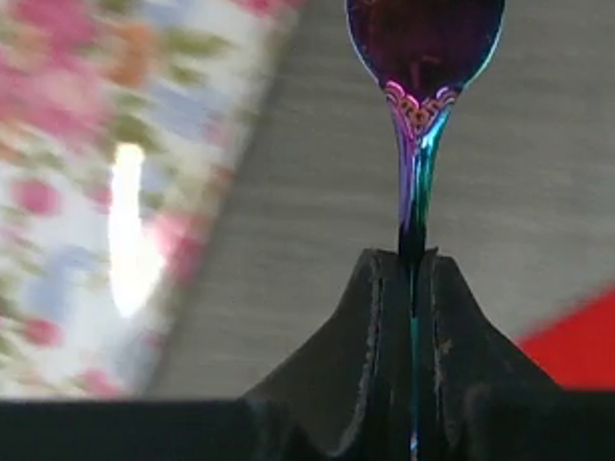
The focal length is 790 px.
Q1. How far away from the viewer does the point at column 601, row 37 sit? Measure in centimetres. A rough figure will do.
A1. 27 centimetres or so.

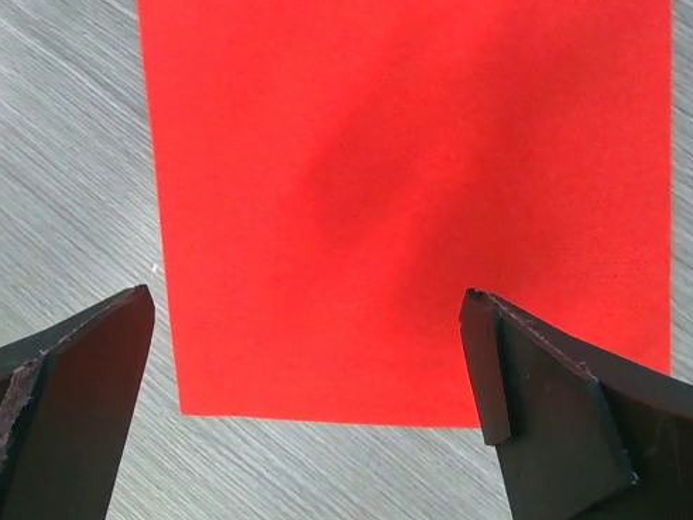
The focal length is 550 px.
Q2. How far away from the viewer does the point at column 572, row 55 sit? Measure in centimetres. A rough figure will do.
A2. 20 centimetres or so.

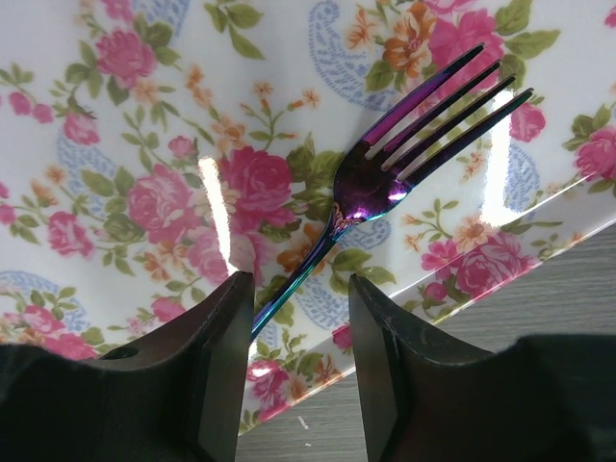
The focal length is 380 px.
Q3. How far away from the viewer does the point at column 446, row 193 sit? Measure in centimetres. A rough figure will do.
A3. 14 centimetres or so.

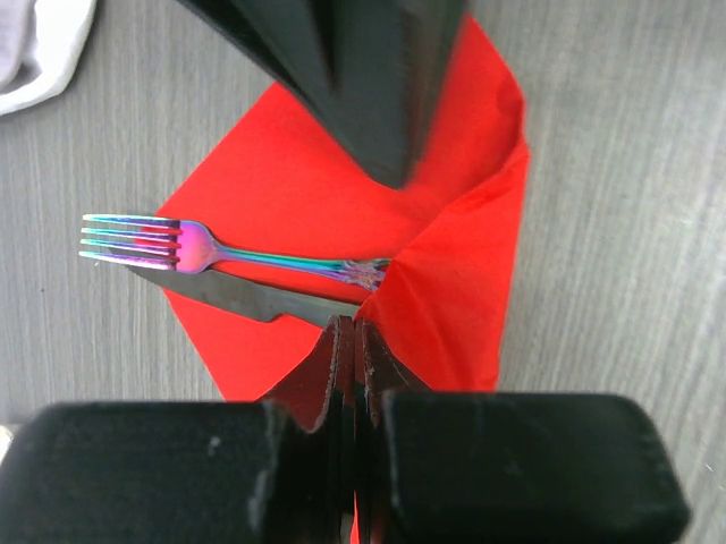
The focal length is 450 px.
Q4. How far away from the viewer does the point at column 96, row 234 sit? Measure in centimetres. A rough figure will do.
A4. 26 centimetres or so.

